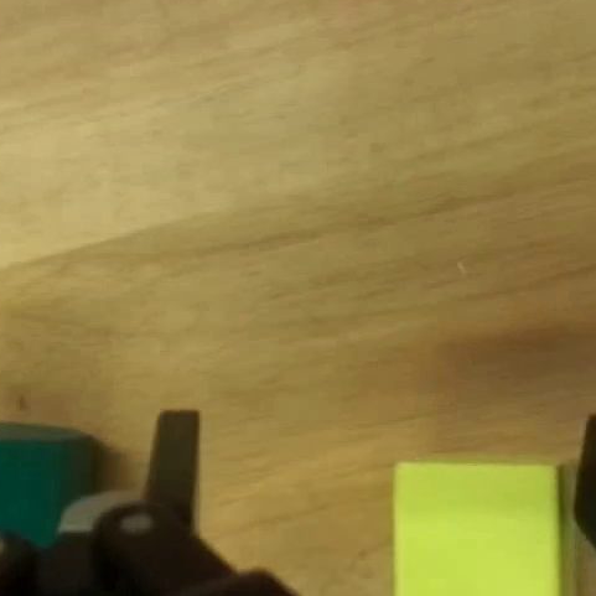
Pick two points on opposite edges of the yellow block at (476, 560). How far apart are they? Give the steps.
Physical size: about 2.9 cm
Opposite edges: (395, 560), (570, 560)
Size in the image = 570 - 395 = 175 px
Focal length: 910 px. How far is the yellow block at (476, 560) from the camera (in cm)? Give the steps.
Distance from the camera = focal length * physical size / size in the image = 910 * 2.9 / 175 = 15.1 cm
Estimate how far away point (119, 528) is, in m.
0.118
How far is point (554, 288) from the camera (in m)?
0.184
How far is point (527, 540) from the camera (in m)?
0.155
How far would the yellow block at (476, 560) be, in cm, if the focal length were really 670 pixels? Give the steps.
Distance from the camera = focal length * physical size / size in the image = 670 * 2.9 / 175 = 11.1 cm
